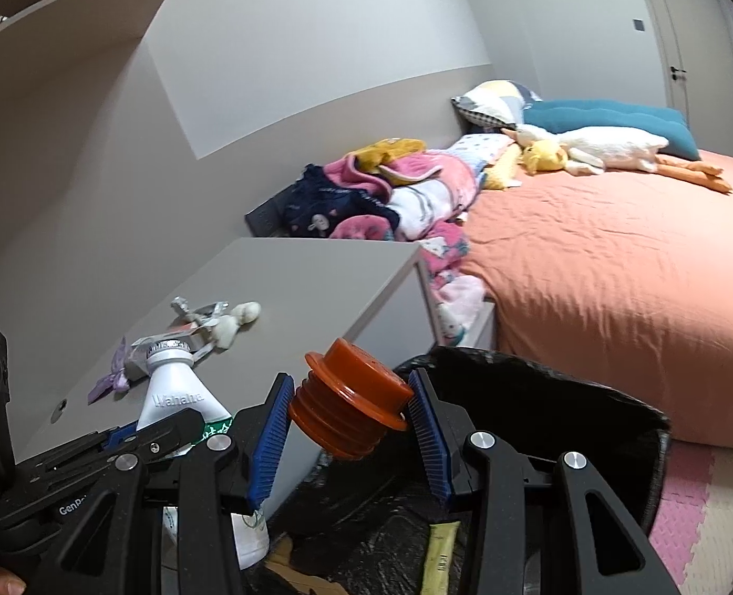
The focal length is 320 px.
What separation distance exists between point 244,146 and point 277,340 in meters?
0.578

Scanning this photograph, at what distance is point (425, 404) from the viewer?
95 millimetres

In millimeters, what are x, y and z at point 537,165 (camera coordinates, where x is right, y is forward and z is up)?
(724, 1144, 553)

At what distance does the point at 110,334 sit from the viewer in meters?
0.521

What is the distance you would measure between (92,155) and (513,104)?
6.200ft

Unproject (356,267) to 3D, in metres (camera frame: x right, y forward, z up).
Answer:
(-0.013, 0.435, 0.040)

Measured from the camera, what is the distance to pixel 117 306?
1.735 ft

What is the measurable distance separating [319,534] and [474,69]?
2521 mm

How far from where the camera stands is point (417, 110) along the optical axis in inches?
49.57

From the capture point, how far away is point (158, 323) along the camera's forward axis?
20.55 inches

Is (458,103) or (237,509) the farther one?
(458,103)

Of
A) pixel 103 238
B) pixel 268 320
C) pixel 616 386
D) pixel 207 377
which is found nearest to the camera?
pixel 207 377

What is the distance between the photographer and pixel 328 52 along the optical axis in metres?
0.834

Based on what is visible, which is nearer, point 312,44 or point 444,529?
point 444,529

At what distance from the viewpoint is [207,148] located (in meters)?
0.626

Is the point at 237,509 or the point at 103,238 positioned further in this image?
the point at 103,238

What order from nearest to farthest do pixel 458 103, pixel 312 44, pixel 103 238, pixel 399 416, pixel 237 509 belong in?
pixel 237 509 → pixel 399 416 → pixel 103 238 → pixel 312 44 → pixel 458 103

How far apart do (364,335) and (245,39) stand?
83.8 centimetres

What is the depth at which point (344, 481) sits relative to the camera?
1.114 feet

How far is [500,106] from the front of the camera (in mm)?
1431

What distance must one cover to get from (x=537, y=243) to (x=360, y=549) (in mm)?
838

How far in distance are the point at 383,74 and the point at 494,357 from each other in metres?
1.185

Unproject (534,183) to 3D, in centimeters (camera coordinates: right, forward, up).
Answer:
(66.7, 109.6, 45.0)
